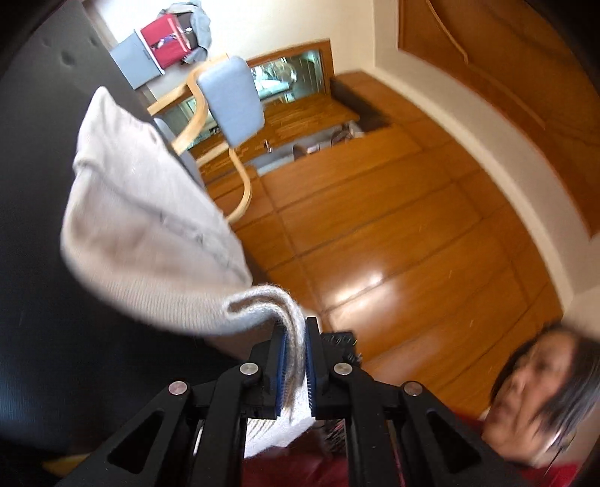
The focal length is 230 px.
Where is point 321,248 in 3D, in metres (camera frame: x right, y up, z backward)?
(0.179, 0.096, -1.508)

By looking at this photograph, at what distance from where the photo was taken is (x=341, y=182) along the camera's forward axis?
1.626 m

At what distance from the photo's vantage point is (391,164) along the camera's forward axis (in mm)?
1612

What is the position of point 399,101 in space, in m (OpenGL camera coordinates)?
(1.138, 1.747, -1.870)

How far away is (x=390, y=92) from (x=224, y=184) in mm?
2130

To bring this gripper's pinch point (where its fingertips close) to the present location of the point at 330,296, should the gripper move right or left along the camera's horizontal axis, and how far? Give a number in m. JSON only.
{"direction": "right", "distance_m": 0.226}

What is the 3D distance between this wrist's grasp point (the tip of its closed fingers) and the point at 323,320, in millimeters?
1302

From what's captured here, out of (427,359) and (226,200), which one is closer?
(427,359)

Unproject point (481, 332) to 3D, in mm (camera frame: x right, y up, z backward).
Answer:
(1261, -470, -1134)

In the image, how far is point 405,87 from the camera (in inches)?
72.19

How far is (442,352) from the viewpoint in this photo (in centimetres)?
117.3

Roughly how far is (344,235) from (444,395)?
128.3cm

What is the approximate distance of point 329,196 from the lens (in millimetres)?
1609

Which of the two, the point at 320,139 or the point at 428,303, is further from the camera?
the point at 320,139

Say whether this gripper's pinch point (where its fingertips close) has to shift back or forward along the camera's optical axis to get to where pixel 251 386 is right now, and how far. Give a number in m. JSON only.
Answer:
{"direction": "back", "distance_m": 0.056}

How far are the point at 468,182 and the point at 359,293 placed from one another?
1379 millimetres

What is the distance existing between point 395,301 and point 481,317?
2.234ft

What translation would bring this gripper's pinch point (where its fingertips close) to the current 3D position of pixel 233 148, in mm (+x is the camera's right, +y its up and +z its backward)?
(-301, 599, -887)

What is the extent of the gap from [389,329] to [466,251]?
803 millimetres

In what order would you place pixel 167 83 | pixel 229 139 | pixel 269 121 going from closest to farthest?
pixel 229 139, pixel 167 83, pixel 269 121

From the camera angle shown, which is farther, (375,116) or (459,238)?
(375,116)

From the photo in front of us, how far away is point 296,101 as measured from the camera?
8.244 ft

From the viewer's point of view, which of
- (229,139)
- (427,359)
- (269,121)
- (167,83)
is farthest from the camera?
(269,121)

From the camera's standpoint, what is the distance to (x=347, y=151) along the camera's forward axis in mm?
1712

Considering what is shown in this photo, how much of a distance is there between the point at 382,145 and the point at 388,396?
6.737 ft

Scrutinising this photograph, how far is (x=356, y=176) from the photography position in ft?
5.332

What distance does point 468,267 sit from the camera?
1.280 metres
